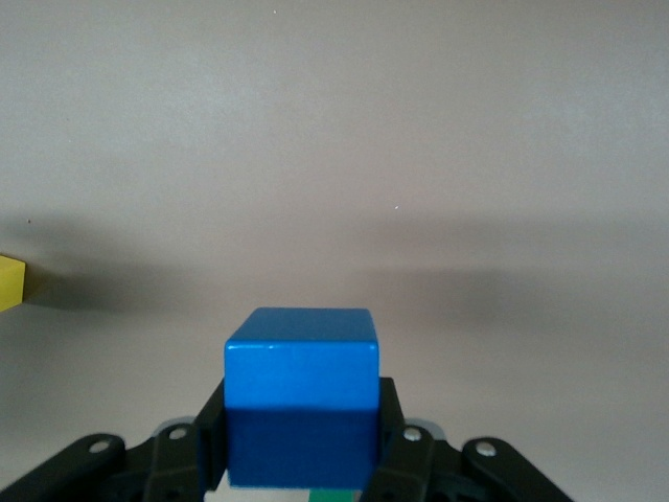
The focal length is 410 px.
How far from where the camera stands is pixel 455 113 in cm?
38.2

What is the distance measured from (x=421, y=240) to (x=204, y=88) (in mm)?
260

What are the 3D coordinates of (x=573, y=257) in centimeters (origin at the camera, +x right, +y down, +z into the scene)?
(23.9, 0.5, 40.6)

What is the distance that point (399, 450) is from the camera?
0.11m

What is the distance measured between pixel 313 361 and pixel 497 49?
35.9cm

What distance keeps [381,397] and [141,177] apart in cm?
37.0

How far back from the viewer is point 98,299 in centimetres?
44.3

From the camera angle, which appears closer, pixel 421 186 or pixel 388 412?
pixel 388 412

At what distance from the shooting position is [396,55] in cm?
37.4

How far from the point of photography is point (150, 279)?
435 mm

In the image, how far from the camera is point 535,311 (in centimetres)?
42.0

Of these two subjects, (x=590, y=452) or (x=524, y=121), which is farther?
(x=590, y=452)

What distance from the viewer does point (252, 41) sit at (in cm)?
37.7

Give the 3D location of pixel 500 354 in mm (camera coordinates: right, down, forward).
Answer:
(175, 109, 432)

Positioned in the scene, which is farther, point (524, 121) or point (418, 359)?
point (418, 359)

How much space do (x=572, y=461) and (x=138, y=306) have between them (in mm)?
517

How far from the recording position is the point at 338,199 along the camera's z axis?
0.41 meters

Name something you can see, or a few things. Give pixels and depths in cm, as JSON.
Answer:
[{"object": "blue block", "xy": [302, 397], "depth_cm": 13.0}]
